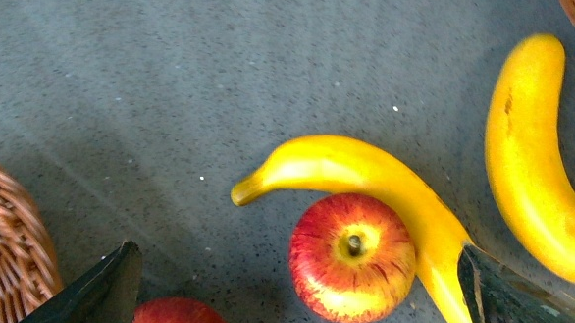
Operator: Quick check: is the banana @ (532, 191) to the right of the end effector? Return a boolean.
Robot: True
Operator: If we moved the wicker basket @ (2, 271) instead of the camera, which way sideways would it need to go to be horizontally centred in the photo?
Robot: right
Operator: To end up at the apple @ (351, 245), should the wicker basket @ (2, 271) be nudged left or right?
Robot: right
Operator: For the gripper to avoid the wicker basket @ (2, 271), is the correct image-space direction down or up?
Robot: up
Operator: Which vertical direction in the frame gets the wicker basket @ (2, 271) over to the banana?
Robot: up
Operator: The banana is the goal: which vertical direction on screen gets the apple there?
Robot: up
